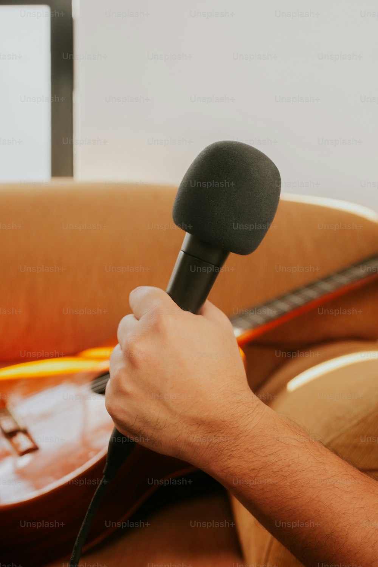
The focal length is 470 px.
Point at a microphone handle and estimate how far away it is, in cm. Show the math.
Position in the image: (187, 298)
Edges: (109, 477), (207, 243)
Size in the image = sqrt((207 - 109)^2 + (477 - 243)^2) = 254 px
Physical size: about 16.5 cm
Depth = focal length * physical size / size in the image = 470 * 16.5 / 254 = 30.5 cm
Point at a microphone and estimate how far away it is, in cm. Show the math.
Position in the image: (214, 231)
Edges: (108, 476), (251, 147)
Size in the image = sqrt((251 - 108)^2 + (476 - 147)^2) = 359 px
Physical size: about 23.5 cm
Depth = focal length * physical size / size in the image = 470 * 23.5 / 359 = 30.8 cm
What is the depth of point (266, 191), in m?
0.312
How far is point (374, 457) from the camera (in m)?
0.391
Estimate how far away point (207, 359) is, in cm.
29.7
